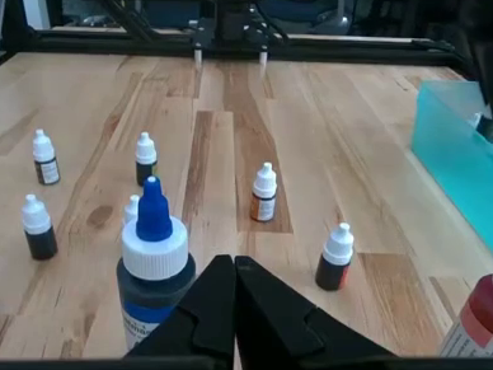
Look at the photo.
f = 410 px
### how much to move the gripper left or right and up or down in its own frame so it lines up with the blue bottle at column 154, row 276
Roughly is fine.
Move the gripper 3 centimetres left and 3 centimetres down.

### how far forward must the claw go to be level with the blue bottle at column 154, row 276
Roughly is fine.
About 5 centimetres.

